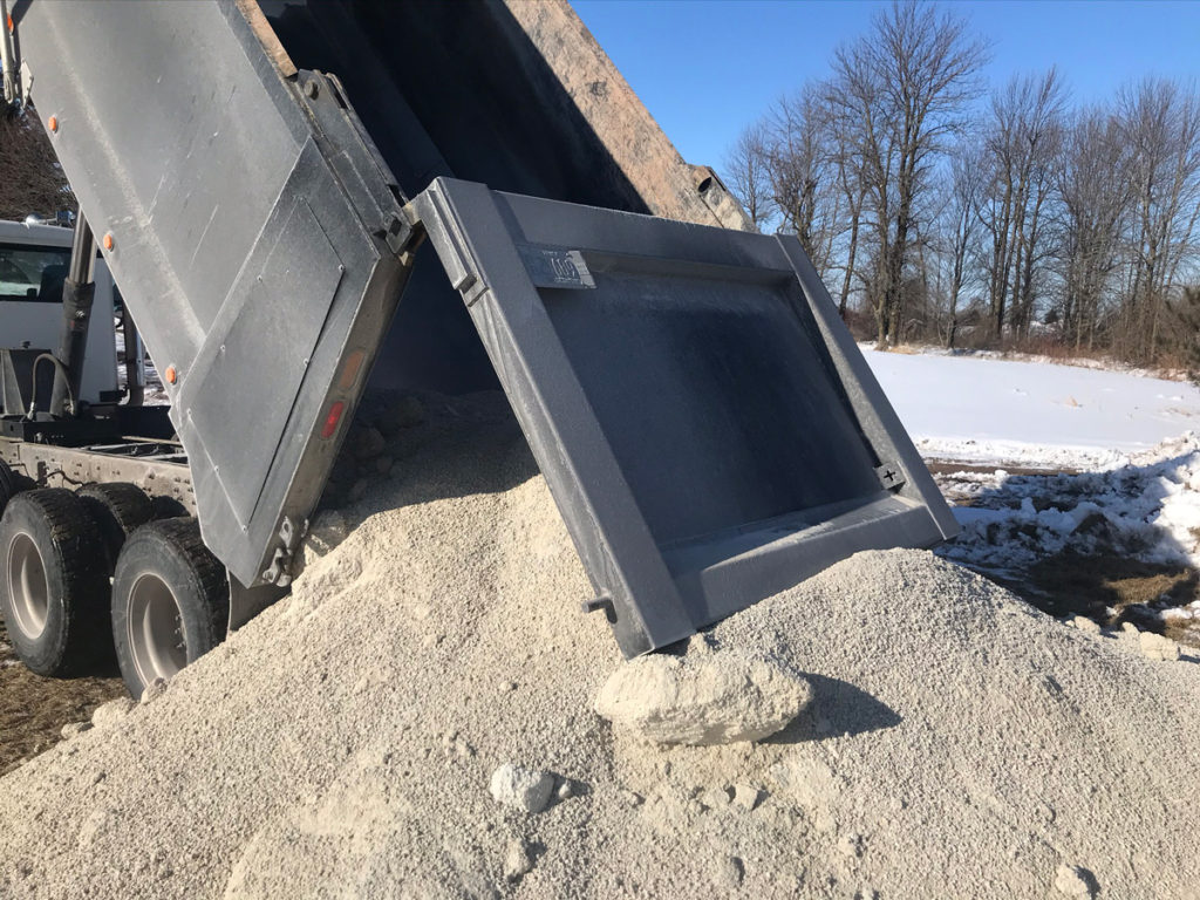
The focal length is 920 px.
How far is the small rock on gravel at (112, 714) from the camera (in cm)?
320.8
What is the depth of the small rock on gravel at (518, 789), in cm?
225.0
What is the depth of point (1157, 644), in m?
3.336
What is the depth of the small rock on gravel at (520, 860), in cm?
212.1
